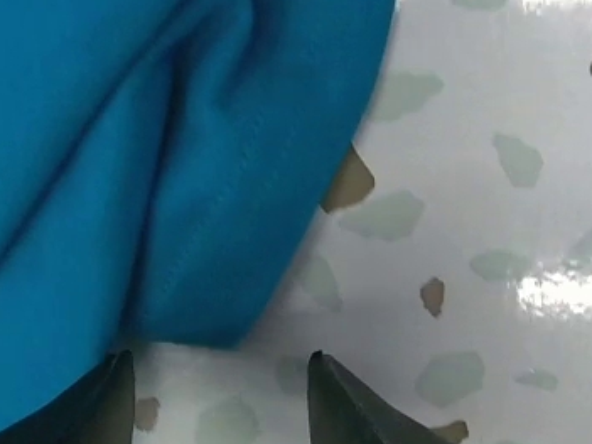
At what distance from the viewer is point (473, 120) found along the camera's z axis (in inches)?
5.30

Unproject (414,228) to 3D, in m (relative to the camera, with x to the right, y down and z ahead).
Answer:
(0.024, 0.002, 0.141)

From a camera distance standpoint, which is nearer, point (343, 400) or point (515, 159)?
point (343, 400)

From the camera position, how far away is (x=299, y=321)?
0.494 feet

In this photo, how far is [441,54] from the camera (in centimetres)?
13.3

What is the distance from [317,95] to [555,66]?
0.143 feet

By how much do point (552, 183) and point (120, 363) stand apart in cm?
9.3

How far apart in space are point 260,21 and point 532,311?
0.08m

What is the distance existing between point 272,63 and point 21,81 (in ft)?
0.16

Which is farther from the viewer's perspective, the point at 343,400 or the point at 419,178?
the point at 419,178

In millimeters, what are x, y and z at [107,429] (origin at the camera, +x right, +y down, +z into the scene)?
(-31, 34, 105)

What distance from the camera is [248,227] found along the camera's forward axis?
5.48 inches

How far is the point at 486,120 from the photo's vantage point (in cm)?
13.4

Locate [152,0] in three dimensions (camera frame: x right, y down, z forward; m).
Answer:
(-0.025, -0.037, 0.115)

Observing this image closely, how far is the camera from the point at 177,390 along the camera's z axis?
16.1 cm

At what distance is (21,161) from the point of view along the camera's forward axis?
5.09 inches

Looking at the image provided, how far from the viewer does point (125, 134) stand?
0.13 meters

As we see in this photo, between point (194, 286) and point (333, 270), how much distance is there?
0.03 meters

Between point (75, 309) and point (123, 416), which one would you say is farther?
point (75, 309)

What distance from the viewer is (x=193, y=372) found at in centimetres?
15.9
